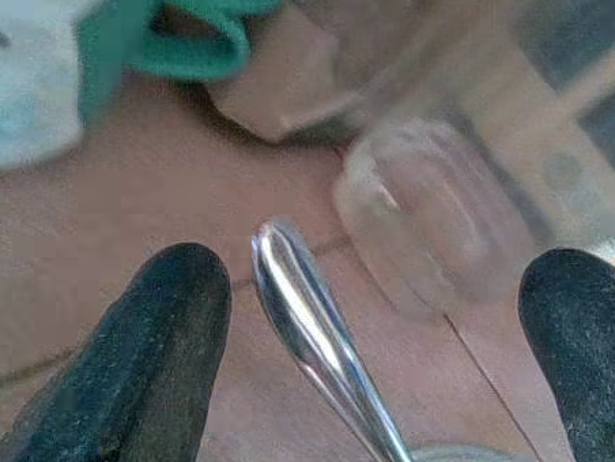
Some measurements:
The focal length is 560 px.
distance from camera to pixel (453, 416): 7.9 in
distance from camera to pixel (256, 414): 6.1 in
distance from camera to pixel (244, 90): 7.2 in
distance from camera to pixel (510, 231): 7.6 in
distance from camera to pixel (494, 421): 8.3 in
distance from camera to pixel (448, 370): 8.4 in
